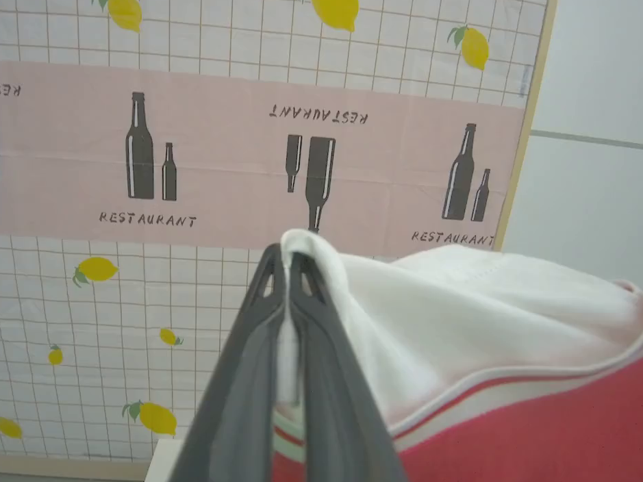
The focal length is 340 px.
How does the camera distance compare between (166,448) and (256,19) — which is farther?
(166,448)

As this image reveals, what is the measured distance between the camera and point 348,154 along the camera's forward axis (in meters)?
0.624

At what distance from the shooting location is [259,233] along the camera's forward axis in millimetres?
631

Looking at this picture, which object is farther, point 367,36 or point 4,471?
point 4,471

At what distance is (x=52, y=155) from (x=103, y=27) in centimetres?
23.1

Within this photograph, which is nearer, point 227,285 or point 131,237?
point 131,237

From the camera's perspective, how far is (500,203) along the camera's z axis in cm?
71.9

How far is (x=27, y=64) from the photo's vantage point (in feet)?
1.512

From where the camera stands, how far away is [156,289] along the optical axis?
620mm

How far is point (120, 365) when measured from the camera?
25.79 inches

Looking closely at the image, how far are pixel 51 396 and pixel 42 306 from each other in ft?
0.737

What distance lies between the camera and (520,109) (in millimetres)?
666

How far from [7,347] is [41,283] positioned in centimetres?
17.7

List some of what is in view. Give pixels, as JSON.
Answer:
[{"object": "garment", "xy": [454, 318]}]

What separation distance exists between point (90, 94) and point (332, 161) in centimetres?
43.3

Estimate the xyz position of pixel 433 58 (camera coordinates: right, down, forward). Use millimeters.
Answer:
(197, -323, 605)

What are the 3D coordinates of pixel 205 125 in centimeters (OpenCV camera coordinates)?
(-20.1, -20.1, 55.3)

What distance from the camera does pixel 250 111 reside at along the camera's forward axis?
56.3 cm
